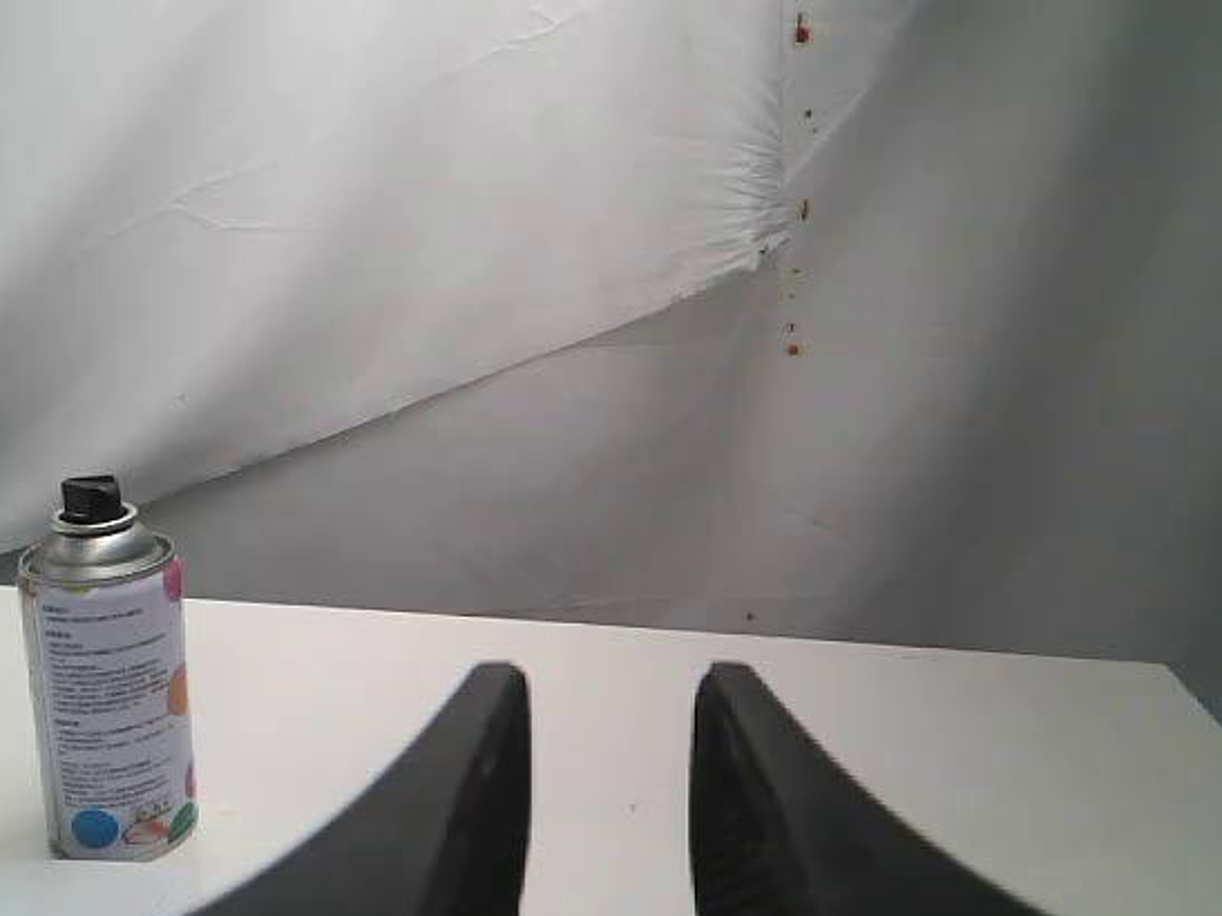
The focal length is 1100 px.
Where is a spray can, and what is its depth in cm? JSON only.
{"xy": [110, 682], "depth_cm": 44.4}
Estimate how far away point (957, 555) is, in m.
0.981
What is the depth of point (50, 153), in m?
0.888
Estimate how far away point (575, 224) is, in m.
0.899
